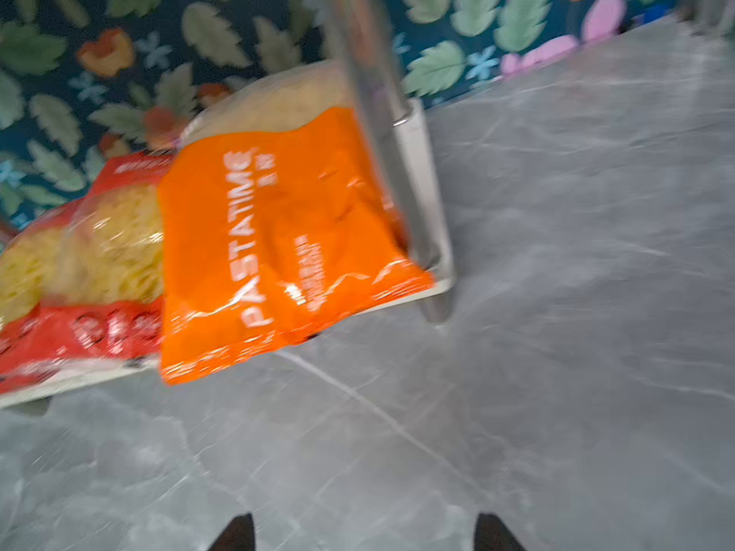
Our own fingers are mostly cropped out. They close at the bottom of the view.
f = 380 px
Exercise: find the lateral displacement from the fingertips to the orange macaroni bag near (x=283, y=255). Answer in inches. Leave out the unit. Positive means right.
-1.8
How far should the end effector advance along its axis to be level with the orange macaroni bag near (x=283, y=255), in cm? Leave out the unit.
17.2
